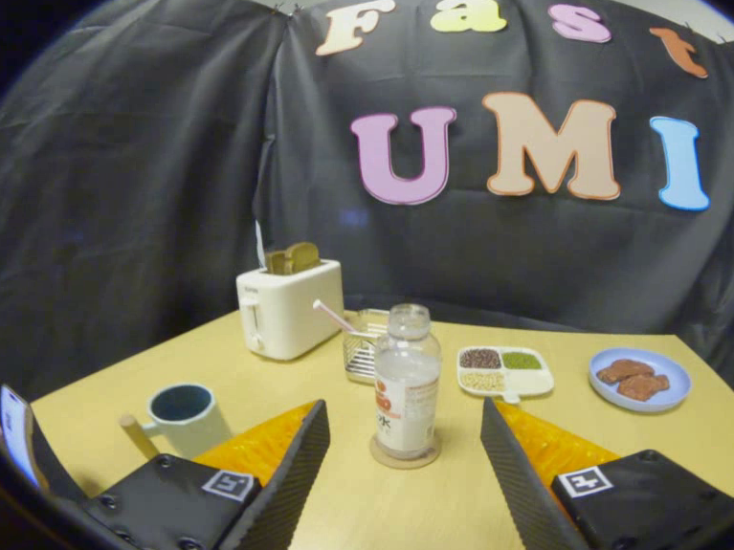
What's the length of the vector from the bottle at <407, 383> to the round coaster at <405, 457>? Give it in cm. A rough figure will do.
Around 13 cm, point to point.
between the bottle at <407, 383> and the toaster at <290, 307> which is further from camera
The toaster sits farther back.
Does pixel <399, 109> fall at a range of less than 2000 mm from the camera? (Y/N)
Y.
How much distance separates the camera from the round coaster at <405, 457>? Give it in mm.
The depth is 285 mm.
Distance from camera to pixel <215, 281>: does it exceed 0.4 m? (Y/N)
Y.
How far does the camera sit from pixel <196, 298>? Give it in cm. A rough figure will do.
About 86 cm.
